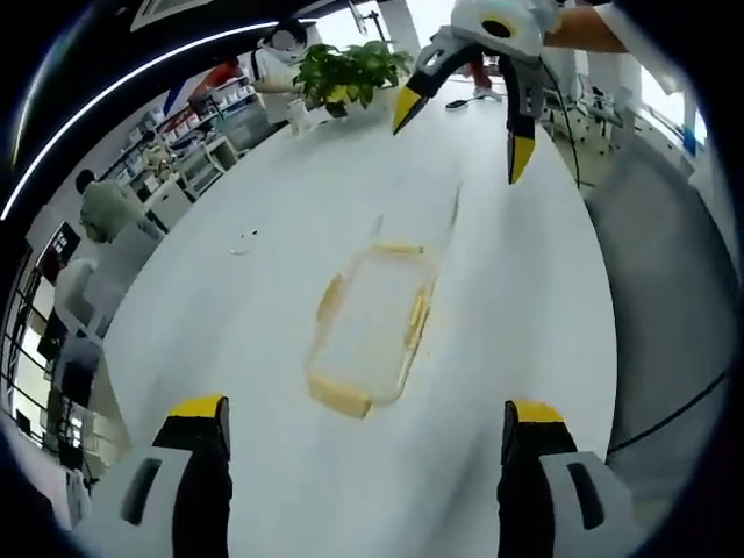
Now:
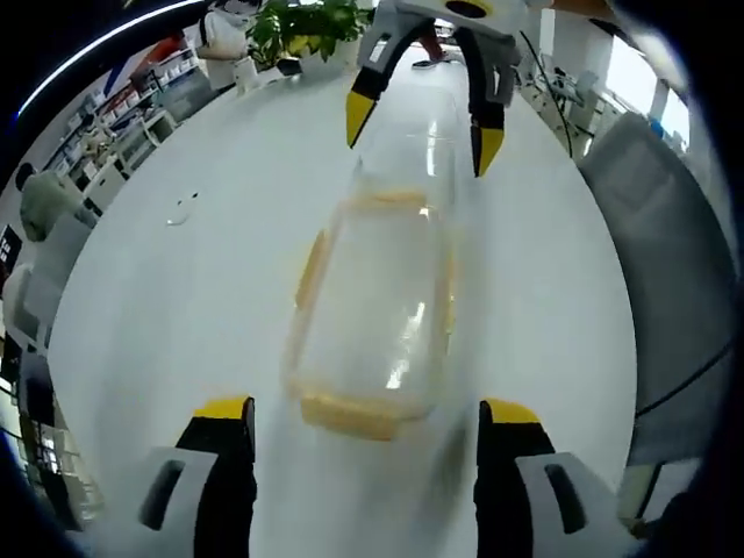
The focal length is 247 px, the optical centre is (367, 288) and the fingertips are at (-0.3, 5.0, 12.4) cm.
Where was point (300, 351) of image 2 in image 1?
[314, 358]
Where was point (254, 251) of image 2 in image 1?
[297, 282]
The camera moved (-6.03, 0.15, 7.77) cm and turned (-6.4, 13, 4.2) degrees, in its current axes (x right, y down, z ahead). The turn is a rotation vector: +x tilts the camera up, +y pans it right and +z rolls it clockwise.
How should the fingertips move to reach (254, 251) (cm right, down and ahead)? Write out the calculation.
In image 1: (297, 282)
Lens distortion: too large to triangulate
Depth: about 22.5 cm
Right of the camera: about -11.3 cm
Down from the camera: about -3.6 cm
From the fingertips = (right, down, depth) - fingertips = (-11.3, -3.6, 22.5) - (-0.3, 5.0, 12.4) = (-11.0, -8.6, 10.1) cm
Is that point where the fingertips would close? no
